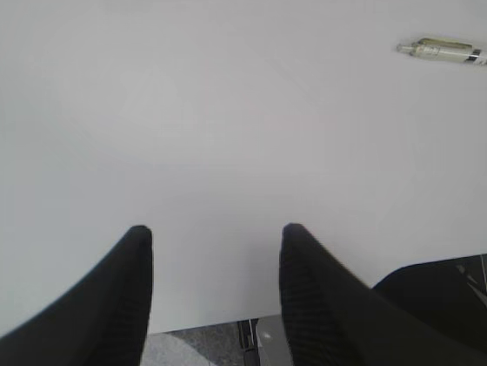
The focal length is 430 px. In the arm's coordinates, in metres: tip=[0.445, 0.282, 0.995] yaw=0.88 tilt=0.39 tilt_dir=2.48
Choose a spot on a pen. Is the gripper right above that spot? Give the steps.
Pen: pixel (443, 51)
Where the gripper would land: (216, 189)
Gap right in the picture ≈ 0.177 m
Gap up in the picture ≈ 0.110 m
Picture right, in the arm's axes = (cos(yaw), sin(yaw)) = (cos(0.88), sin(0.88)) = (0.637, 0.771)
Picture up, in the arm's axes = (-sin(yaw), cos(yaw)) = (-0.771, 0.637)
Move = gap right × picture right + gap up × picture up = 0.177 × (0.637, 0.771) + 0.110 × (-0.771, 0.637) = (0.028, 0.207) m
Goal = tip + move = (0.445, 0.282) + (0.028, 0.207) = (0.473, 0.489) m
Distance to move = √(0.028² + 0.207²) = 0.209 m
Lined up (within 0.02 m)? 0.209 ≥ 0.02, so no
